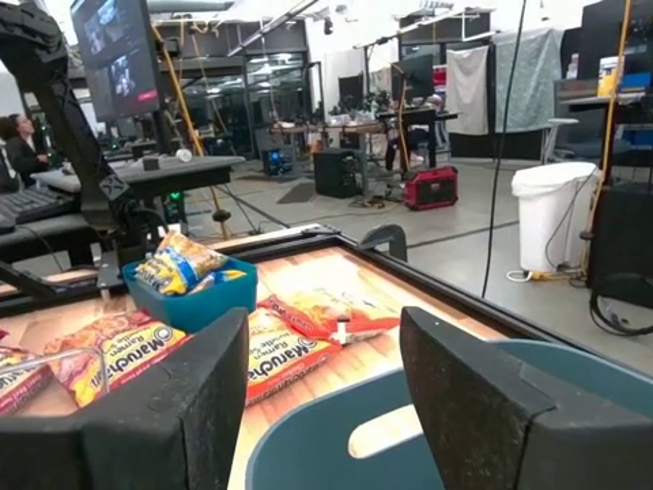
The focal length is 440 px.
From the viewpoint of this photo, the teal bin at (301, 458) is 0.213 meters away.
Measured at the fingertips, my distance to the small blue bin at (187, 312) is 0.429 meters.
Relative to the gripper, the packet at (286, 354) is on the left.
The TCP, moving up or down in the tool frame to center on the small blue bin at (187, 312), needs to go 0.196 meters down.
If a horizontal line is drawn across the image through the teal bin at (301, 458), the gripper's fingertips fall above it.
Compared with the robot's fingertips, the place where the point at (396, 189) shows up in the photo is higher.
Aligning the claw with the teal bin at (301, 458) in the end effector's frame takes 0.005 meters left and 0.115 meters down.
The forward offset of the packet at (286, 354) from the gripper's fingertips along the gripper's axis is 0.266 meters.
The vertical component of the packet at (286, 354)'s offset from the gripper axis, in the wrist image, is 0.190 meters down.
